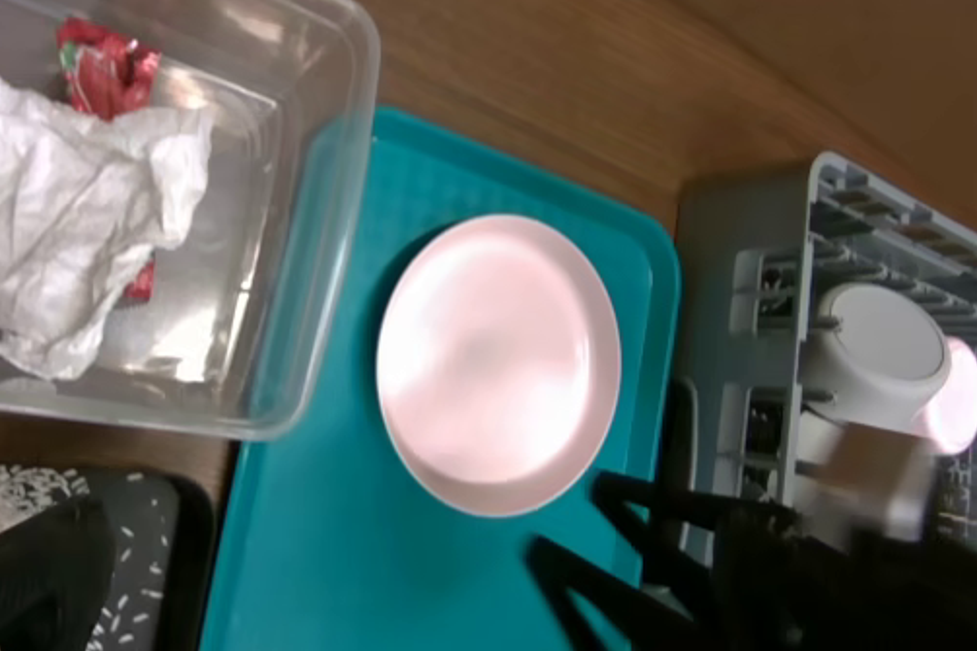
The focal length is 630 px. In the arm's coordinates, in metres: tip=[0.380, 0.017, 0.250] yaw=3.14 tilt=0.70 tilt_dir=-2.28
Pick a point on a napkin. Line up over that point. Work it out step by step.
Napkin: pixel (6, 189)
Spot straight below the gripper: (207, 419)
Gap right in the image ≈ -0.071 m
Gap up in the image ≈ 0.089 m
Image right, in the arm's axes = (cos(yaw), sin(yaw)) = (cos(3.14), sin(3.14)) = (-1.000, 0.002)
Image up, in the arm's axes = (-sin(yaw), cos(yaw)) = (-0.002, -1.000)
Move = gap right × image right + gap up × image up = -0.071 × (-1.000, 0.002) + 0.089 × (-0.002, -1.000) = (0.071, -0.089) m
Goal = tip + move = (0.380, 0.017) + (0.071, -0.089) = (0.451, -0.072) m
Distance to move = √(0.071² + (-0.089)²) = 0.114 m
Already lined up (within 0.02 m)? 0.114 ≥ 0.02, so no
